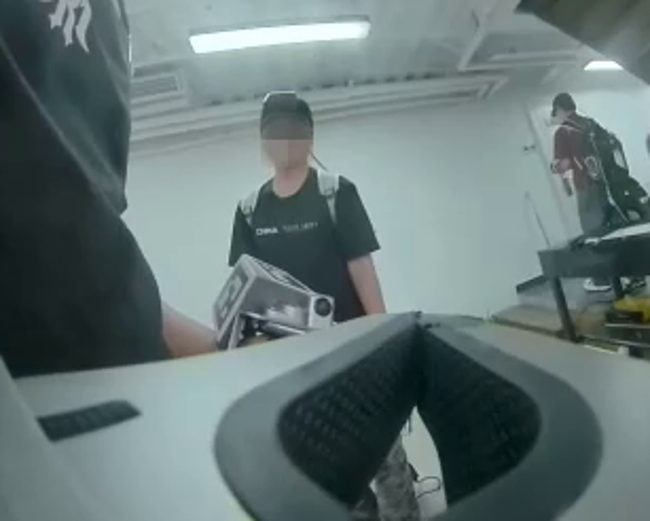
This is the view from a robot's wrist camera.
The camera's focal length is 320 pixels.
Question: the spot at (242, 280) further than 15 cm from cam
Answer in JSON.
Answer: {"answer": true}

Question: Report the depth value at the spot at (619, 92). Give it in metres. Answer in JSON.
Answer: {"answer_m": 2.948}

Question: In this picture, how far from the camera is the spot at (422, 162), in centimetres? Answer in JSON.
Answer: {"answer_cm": 304.4}

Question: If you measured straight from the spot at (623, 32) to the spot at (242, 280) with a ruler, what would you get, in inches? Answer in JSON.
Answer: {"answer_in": 123.1}

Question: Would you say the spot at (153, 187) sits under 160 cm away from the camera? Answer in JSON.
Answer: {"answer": false}

